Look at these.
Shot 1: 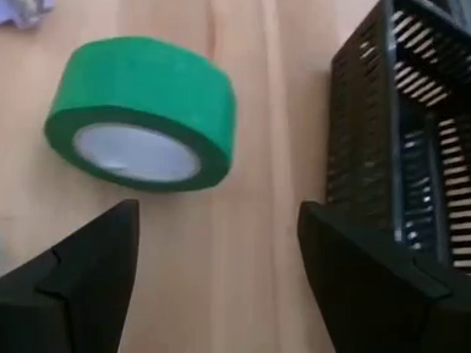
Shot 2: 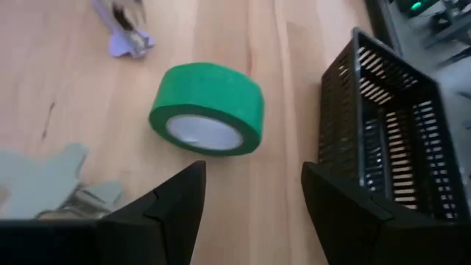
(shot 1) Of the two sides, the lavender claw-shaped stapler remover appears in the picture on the left.
